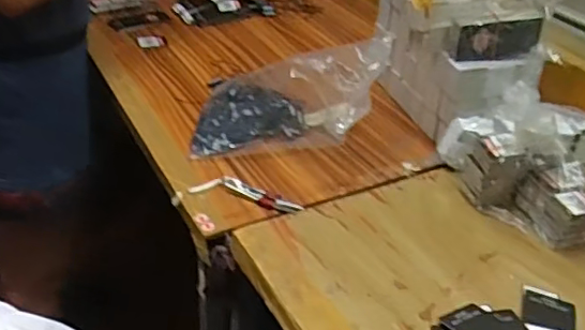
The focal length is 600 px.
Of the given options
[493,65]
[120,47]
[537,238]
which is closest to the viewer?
[537,238]

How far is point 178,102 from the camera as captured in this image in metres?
0.897

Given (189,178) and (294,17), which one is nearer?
(189,178)

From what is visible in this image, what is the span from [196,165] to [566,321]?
452 millimetres

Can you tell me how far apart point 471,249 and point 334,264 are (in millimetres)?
161

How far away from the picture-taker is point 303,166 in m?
0.782

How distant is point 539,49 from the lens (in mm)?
746

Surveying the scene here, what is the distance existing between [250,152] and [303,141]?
8.1cm

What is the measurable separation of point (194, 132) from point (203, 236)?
0.192 metres

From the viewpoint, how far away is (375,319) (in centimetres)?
56.7

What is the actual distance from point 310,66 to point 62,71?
43.4cm

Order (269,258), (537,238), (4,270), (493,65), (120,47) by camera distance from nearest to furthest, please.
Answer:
(269,258)
(537,238)
(493,65)
(120,47)
(4,270)

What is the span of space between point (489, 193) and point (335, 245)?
8.04 inches

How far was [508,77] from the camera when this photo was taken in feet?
2.498

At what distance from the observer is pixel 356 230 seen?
663 millimetres

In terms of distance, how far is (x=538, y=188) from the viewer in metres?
0.695

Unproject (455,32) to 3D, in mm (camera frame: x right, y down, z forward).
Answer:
(205, -166, 753)

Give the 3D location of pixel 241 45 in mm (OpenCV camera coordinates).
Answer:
(-92, -216, 1086)

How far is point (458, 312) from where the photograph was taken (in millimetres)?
577

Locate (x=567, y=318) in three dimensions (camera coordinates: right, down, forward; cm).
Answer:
(26.6, 14.9, 58.2)

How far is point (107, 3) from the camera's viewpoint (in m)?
1.175

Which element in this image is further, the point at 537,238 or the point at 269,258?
the point at 537,238

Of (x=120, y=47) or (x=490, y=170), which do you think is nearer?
(x=490, y=170)
